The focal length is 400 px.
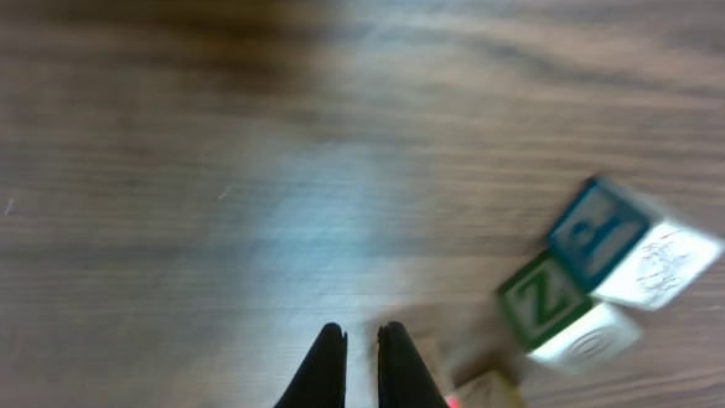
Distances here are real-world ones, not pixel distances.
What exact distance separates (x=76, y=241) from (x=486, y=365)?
0.18 meters

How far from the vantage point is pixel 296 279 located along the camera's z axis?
146mm

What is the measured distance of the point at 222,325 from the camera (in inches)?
6.04

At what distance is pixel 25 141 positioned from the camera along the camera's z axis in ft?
0.35

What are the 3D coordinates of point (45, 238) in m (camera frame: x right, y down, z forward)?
(-0.099, 0.011, 0.123)

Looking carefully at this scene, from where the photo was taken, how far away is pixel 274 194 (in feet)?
0.41

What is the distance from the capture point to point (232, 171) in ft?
0.39

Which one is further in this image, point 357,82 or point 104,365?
point 104,365

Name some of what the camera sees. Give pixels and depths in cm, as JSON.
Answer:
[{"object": "blue-topped cube", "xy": [597, 230], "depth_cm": 13.1}]

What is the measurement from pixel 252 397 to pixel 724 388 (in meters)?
0.27

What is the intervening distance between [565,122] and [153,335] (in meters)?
0.16

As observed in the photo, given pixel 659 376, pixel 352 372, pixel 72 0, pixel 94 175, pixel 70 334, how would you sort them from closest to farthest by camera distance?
pixel 72 0 < pixel 94 175 < pixel 70 334 < pixel 352 372 < pixel 659 376

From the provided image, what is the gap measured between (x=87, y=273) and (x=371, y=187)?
9.9 centimetres

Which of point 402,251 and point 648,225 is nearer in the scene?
point 648,225

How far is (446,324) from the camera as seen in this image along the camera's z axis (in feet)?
0.56

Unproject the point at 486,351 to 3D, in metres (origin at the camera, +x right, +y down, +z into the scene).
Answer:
(0.057, 0.068, 0.185)

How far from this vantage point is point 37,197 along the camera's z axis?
0.379 feet

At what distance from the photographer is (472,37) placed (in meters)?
0.11
